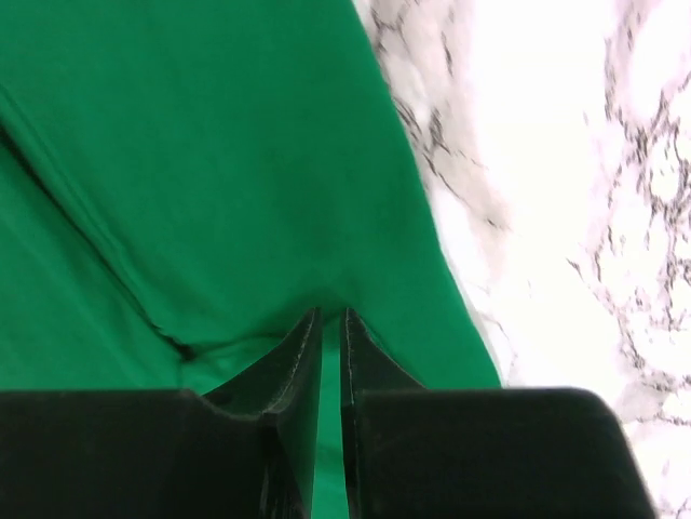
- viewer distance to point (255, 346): 18.6 cm
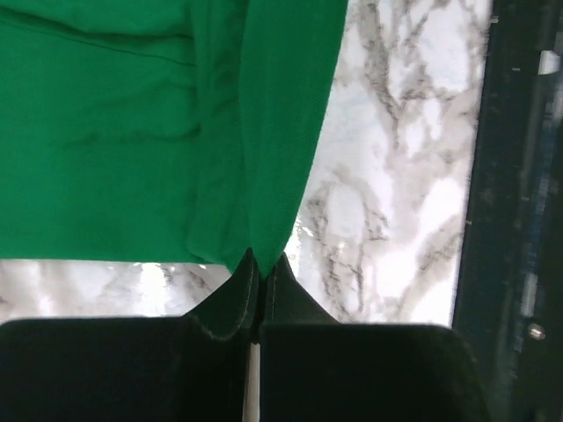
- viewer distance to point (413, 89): 22.0 cm
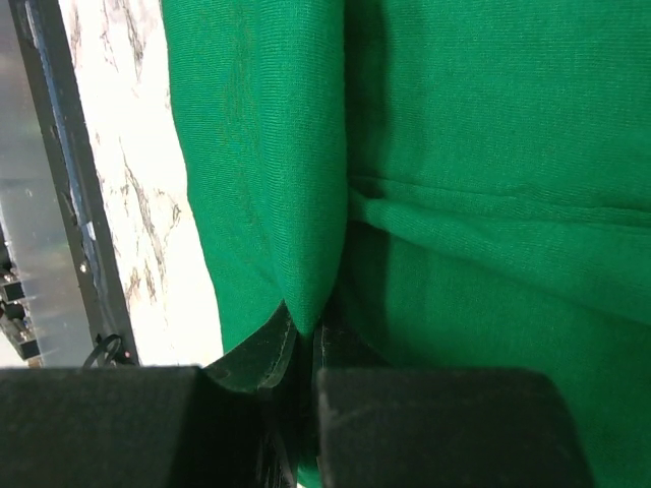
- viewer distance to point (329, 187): 10.5 cm
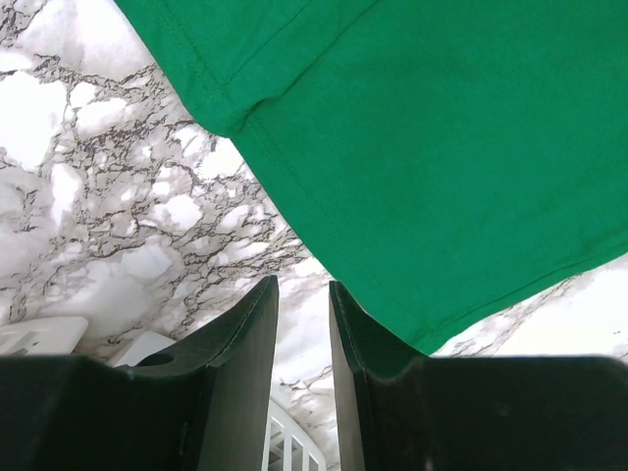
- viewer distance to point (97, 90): 20.7 cm
